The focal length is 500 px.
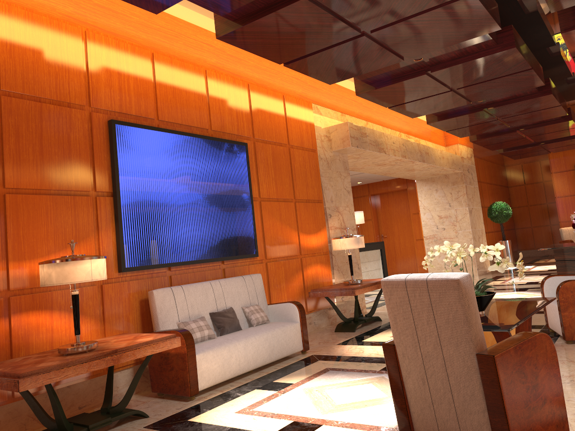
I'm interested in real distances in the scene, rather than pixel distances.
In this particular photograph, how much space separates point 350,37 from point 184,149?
6.99 feet

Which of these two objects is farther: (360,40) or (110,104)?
(360,40)

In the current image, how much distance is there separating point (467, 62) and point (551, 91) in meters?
2.93

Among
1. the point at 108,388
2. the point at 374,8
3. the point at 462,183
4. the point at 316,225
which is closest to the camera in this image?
the point at 108,388

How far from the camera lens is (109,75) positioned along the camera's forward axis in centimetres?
486

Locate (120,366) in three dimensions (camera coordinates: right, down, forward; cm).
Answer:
(-151, 154, 448)

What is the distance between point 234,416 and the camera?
3672mm

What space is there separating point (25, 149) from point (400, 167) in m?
8.39

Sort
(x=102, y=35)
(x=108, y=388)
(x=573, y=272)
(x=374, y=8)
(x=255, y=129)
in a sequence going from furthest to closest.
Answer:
(x=573, y=272)
(x=255, y=129)
(x=102, y=35)
(x=374, y=8)
(x=108, y=388)

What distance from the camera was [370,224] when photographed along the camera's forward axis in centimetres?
1608

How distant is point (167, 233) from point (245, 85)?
2492mm

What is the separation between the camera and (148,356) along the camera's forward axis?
12.6ft

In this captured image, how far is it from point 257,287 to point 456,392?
133 inches

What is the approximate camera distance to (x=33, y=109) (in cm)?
419

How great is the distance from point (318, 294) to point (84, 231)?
3.35m

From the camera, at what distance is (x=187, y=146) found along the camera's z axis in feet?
18.1

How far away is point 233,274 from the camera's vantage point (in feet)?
19.3

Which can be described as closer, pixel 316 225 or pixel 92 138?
pixel 92 138

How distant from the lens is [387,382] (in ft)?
13.5

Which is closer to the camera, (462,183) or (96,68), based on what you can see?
(96,68)

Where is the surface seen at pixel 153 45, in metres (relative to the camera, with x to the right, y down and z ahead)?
(-1.46, -1.64, 5.42)

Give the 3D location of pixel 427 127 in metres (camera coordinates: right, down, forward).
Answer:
(3.47, -1.70, 12.37)

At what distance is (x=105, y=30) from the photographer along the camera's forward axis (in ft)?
16.2
